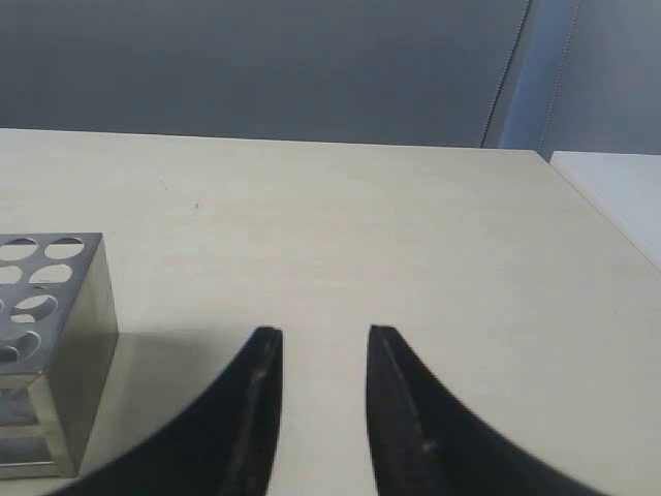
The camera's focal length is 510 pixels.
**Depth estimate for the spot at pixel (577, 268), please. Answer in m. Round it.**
Somewhere near 0.48 m.

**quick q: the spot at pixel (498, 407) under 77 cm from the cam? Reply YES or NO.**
YES

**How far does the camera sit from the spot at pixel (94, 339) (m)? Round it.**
The depth is 0.30 m.

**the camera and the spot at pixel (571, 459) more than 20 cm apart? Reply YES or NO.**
YES

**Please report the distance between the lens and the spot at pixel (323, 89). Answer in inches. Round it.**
I'd estimate 35 in.

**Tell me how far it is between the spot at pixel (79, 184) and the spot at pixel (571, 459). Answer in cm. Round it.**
Around 50 cm, point to point.

